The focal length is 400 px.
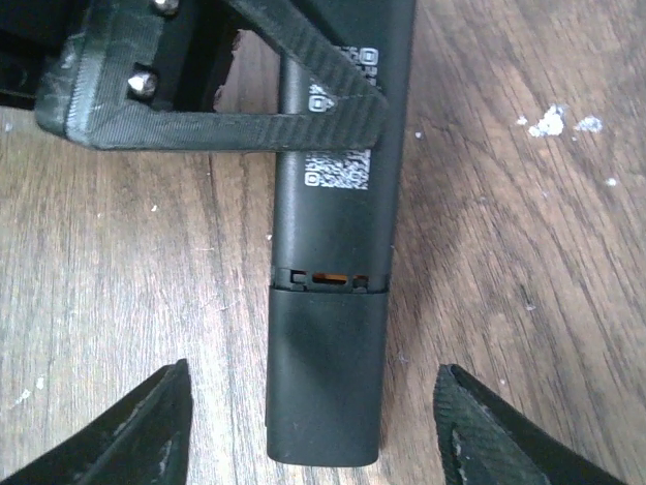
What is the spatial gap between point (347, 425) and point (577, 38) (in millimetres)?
180

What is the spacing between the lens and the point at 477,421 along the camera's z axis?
0.250ft

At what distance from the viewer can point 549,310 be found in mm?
146

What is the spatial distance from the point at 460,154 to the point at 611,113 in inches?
2.37

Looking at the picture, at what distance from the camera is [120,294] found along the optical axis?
7.14 inches

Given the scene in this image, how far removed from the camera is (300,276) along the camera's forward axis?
128 mm

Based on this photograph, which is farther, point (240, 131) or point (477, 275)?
point (477, 275)

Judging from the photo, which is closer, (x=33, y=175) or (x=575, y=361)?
(x=575, y=361)

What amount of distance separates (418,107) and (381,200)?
7.3 centimetres

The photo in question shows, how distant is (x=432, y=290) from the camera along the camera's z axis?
15.6 centimetres

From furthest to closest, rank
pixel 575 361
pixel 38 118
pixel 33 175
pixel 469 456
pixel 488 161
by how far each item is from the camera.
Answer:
pixel 33 175 → pixel 488 161 → pixel 575 361 → pixel 38 118 → pixel 469 456

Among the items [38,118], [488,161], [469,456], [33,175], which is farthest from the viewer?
[33,175]

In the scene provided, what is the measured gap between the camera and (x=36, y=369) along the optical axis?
18.1cm

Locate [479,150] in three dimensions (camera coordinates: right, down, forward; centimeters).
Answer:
(6.4, -3.8, 16.5)

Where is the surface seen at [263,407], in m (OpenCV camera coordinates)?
(-0.023, 0.065, 0.157)

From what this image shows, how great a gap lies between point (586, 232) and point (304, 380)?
0.117 meters

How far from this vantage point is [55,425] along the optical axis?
0.566 ft

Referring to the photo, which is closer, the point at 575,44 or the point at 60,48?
the point at 60,48

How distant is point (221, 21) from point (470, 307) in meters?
0.129

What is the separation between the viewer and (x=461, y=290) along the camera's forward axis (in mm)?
154

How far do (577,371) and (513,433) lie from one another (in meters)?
0.097

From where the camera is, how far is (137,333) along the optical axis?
0.574ft

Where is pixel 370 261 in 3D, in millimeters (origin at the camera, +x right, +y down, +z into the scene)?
(15, 6, 125)
